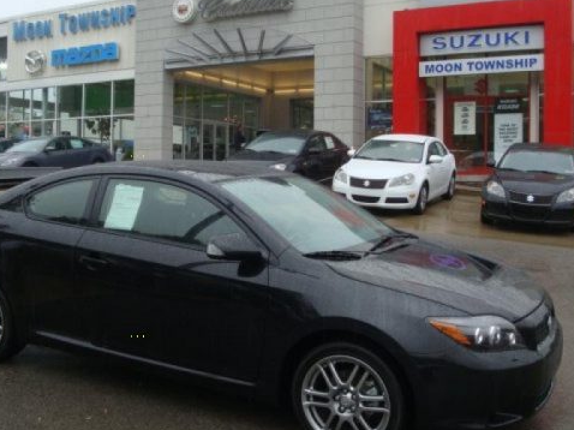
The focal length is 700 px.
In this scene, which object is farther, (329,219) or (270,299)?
(329,219)

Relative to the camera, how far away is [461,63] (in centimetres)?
1949

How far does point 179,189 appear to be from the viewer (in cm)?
435

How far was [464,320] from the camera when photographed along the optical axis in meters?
3.46

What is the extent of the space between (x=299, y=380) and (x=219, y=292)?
2.17ft

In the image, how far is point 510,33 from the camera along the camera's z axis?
62.6 feet

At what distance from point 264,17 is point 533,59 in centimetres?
887

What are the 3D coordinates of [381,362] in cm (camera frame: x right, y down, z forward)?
(47, 74, 352)

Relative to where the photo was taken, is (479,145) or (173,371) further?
(479,145)

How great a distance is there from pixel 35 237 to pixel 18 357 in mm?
1084

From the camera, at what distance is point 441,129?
67.5 ft

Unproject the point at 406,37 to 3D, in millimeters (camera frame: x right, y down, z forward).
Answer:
(3445, -5110, 20118)

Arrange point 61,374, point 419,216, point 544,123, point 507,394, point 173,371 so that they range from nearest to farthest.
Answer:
point 507,394 < point 173,371 < point 61,374 < point 419,216 < point 544,123

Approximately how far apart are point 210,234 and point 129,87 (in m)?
25.2

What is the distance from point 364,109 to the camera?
21.9 meters

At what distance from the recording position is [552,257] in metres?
9.79

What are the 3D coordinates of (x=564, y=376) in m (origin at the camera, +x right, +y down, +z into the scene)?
(1.92, 1.11, 4.87)

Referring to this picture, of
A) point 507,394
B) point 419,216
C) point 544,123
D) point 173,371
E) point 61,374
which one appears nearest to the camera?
point 507,394

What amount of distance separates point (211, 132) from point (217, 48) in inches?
213

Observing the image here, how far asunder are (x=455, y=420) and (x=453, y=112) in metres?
18.0

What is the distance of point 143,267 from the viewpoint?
4.18 meters

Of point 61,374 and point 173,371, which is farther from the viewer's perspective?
point 61,374

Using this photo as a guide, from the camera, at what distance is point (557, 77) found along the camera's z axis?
1852 cm
